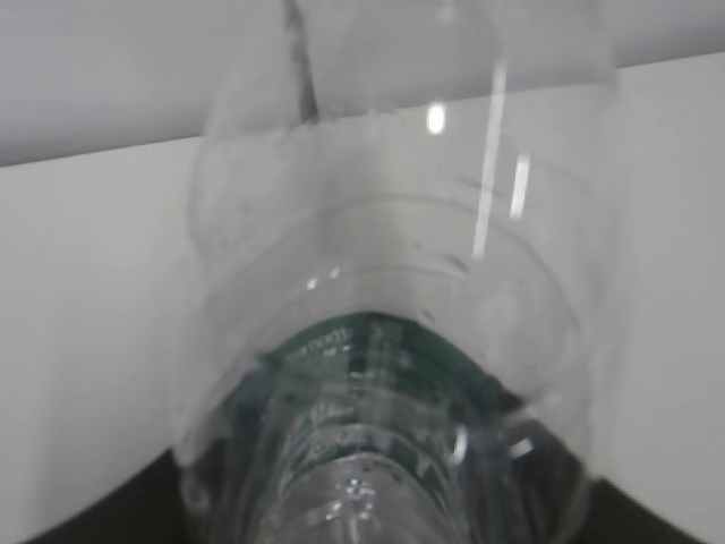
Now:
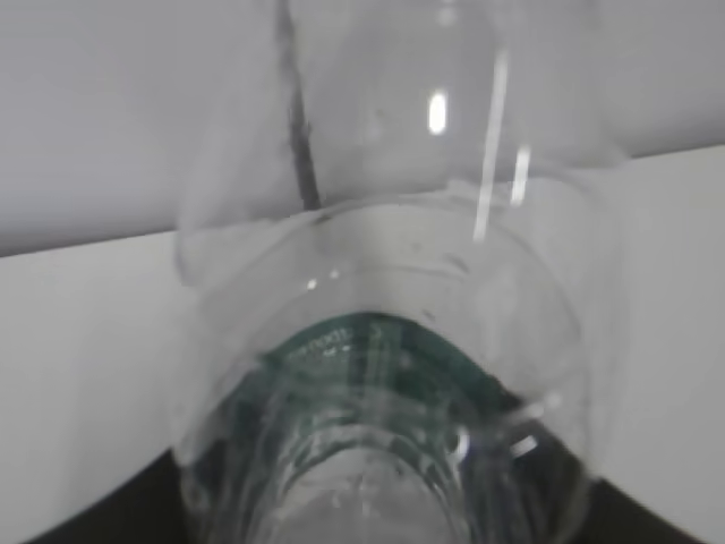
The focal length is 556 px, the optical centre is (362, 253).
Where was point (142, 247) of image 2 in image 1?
[140, 163]
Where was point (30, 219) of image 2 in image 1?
[21, 134]
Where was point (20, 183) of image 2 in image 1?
[9, 90]
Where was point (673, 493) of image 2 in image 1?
[709, 405]
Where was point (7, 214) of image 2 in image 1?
out of view
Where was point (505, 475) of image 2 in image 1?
on the gripper
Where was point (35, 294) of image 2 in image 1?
[29, 210]
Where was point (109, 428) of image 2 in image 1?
[109, 343]
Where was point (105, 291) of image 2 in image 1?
[102, 208]
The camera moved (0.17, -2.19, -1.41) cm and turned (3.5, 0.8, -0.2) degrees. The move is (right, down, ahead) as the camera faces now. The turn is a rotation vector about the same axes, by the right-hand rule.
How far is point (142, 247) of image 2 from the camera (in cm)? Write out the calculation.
Match in image 1: (140, 163)
Lens distortion: small
Without the rotation = (140, 163) rotated by (-3.5, -0.8, 0.2) degrees = (133, 196)
Shift in y = 196 - 247 = -51 px
Pixels from centre = 196 - 253 = -57 px
Depth = (focal length · move down - pixels from centre · move ahead) / shift = (556 · (-2.19) - (-57) · (-1.41)) / (-51) = (-1217.64 - 80.37) / (-51) = -1298.01 / (-51) = 25.5 cm
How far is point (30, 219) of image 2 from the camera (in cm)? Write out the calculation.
Match in image 1: (21, 134)
Lens distortion: small
Without the rotation = (21, 134) rotated by (-3.5, -0.8, 0.2) degrees = (14, 167)
Shift in y = 167 - 219 = -52 px
Pixels from centre = 167 - 253 = -86 px
Depth = (focal length · move down - pixels from centre · move ahead) / shift = (556 · (-2.19) - (-86) · (-1.41)) / (-52) = (-1217.64 - 121.26) / (-52) = -1338.9 / (-52) = 25.7 cm
